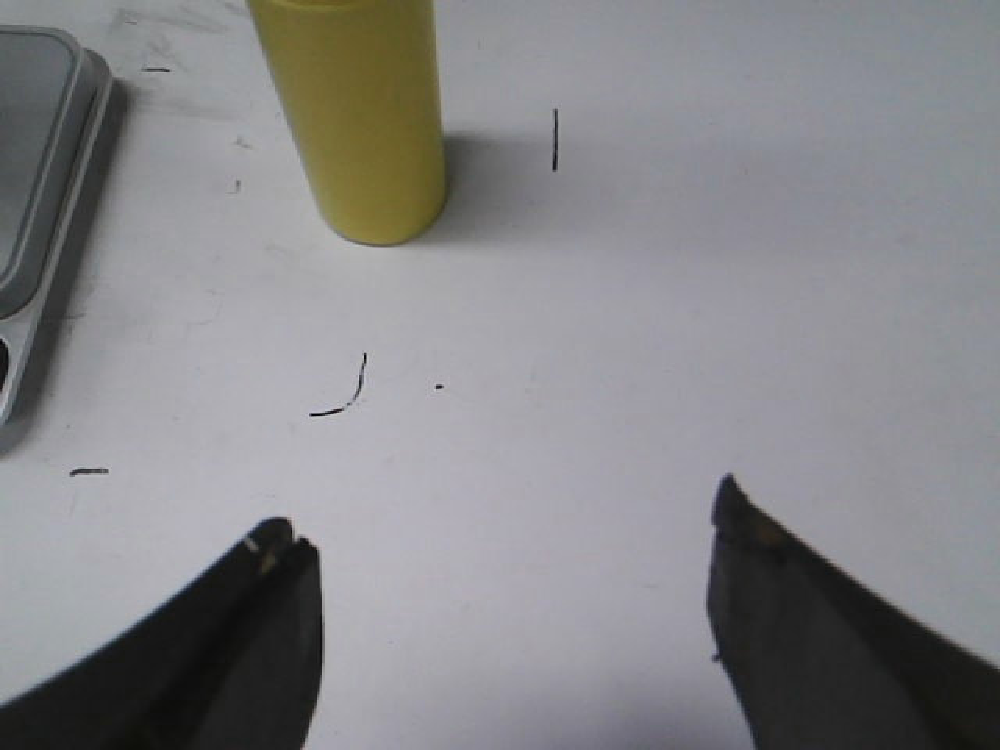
Camera distance of the scale @ column 60, row 97?
=> 34.8 cm
What's the along-axis gap between the gripper tips and the yellow squeeze bottle @ column 352, row 63?
=> 18.0 cm
how to center the jaws on the scale @ column 60, row 97? left or right, up or down, how much
=> left by 20.0 cm; up by 5.8 cm
In the wrist cam, what up/down offset separates the end effector's pointing axis from the yellow squeeze bottle @ column 352, row 63?
=> up by 7.2 cm
Looking at the image, is the yellow squeeze bottle @ column 352, row 63 situated on the gripper's left or right?
=> left
